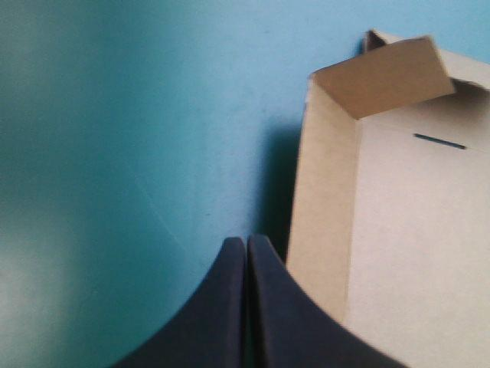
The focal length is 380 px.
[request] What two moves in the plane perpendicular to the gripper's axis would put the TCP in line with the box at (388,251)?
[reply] right by 140 millimeters and down by 133 millimeters
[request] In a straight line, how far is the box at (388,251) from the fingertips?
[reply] about 284 millimeters
